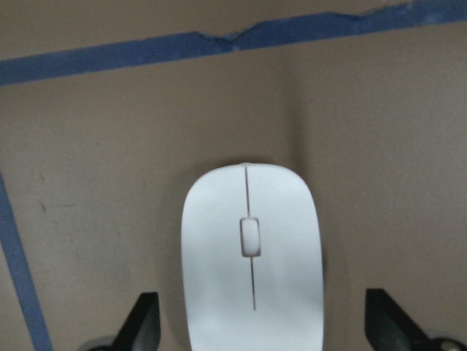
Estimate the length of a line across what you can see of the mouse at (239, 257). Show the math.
True size ≈ 5.6 cm
Opposite edges: (182, 258), (321, 256)
Apparent size = sqrt((321 - 182)^2 + (258 - 256)^2) = 139 px
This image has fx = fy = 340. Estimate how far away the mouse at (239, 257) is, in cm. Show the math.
Depth = focal length * true size / apparent size = 340 * 5.6 / 139 = 13.7 cm
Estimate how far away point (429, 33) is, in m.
0.133
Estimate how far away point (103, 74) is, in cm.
14.1
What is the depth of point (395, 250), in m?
0.156
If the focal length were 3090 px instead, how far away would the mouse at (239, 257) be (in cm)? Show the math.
Depth = focal length * true size / apparent size = 3090 * 5.6 / 139 = 124.5 cm
